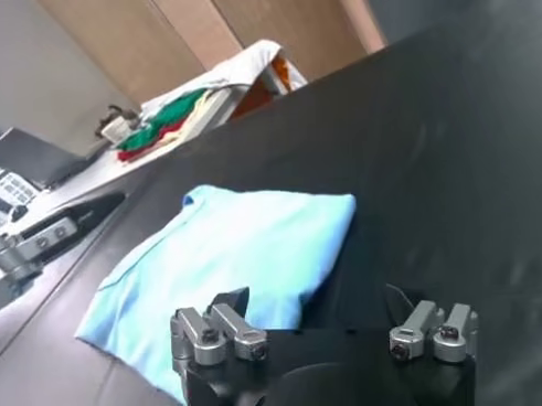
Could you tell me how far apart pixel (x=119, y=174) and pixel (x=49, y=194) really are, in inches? They're about 32.0 inches apart.
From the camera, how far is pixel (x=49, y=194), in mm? I'd say 1590 millimeters.
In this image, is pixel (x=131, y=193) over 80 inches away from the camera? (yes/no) No.
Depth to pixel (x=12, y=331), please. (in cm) Estimated at 63.2 centimeters.
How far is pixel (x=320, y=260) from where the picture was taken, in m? 0.265 meters or so.
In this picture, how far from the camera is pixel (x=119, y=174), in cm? Approximately 97.9 centimeters.
